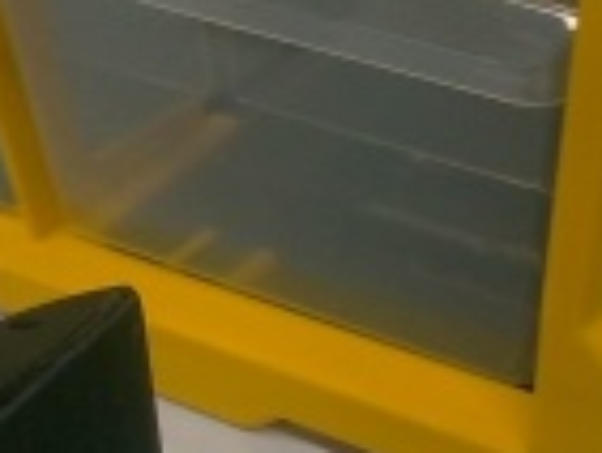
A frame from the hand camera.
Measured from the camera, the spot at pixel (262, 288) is 19.3 centimetres away.
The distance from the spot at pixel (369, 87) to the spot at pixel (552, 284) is 4.3 centimetres.
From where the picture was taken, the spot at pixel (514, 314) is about 15.9 centimetres away.
